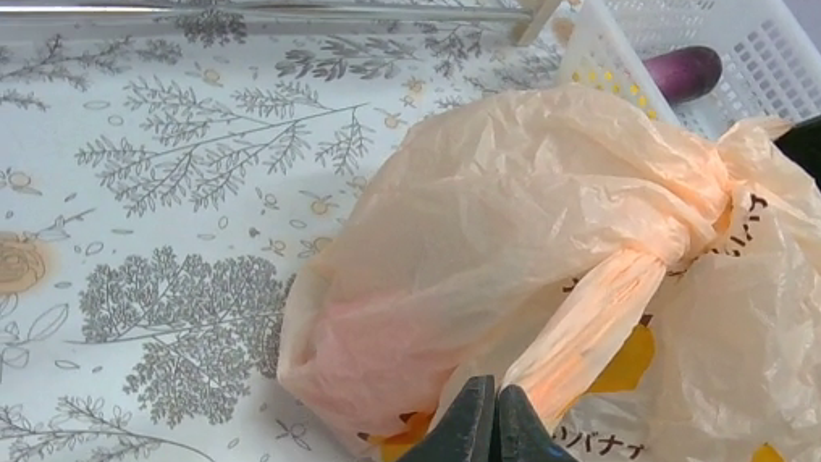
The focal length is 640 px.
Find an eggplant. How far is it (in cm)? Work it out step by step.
Pixel: (684, 73)
Edges: (679, 51), (694, 98)
Span in the image = sqrt((694 - 679)^2 + (98 - 51)^2) = 49 px
Actual span: about 4.2 cm
Depth = focal length * actual span / span in the image = 640 * 4.2 / 49 = 54.9 cm
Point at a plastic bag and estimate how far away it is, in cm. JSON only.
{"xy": [645, 273], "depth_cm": 20.5}
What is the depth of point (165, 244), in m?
0.305
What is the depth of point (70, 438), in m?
0.255
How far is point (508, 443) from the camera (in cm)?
10.3
